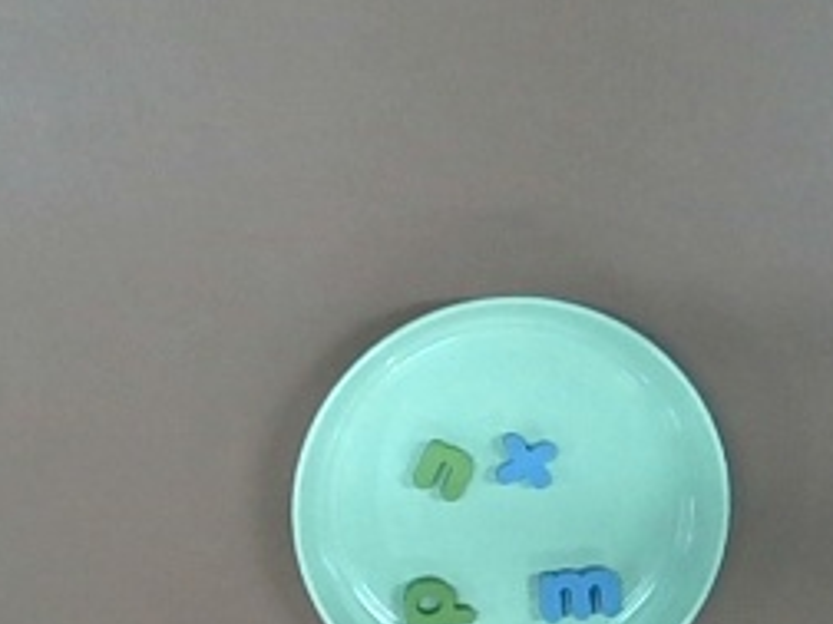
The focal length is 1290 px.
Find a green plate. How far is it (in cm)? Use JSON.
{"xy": [510, 480], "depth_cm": 60.9}
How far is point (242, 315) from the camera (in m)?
0.60
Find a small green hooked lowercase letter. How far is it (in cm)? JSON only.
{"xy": [428, 595], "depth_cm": 61.5}
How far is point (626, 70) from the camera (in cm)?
57.7
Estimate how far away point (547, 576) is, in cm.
61.4
